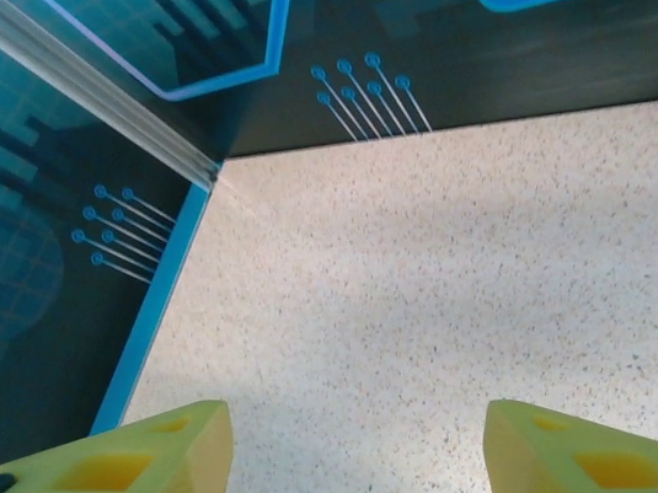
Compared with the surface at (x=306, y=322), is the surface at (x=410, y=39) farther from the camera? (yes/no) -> no
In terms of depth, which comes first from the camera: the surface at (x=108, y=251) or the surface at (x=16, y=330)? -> the surface at (x=16, y=330)
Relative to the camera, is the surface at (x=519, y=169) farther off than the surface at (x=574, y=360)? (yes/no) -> yes
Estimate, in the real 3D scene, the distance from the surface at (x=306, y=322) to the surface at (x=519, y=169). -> 294 millimeters
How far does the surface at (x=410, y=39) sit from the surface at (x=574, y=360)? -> 338 millimeters
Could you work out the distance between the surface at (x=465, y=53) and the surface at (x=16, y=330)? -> 643 millimeters
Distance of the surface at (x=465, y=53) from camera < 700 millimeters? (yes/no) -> yes
